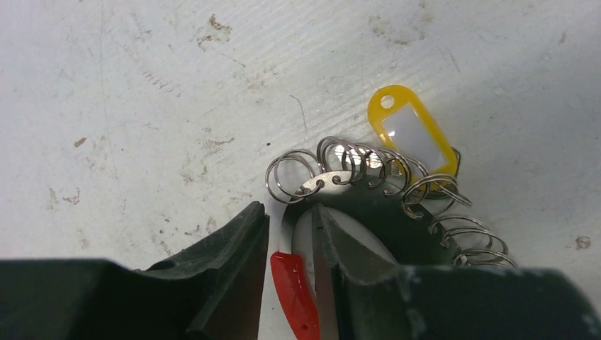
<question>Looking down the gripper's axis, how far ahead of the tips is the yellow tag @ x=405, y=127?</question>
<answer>It's 18mm.</answer>
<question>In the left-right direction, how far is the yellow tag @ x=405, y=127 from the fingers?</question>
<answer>From here, 51mm right.</answer>
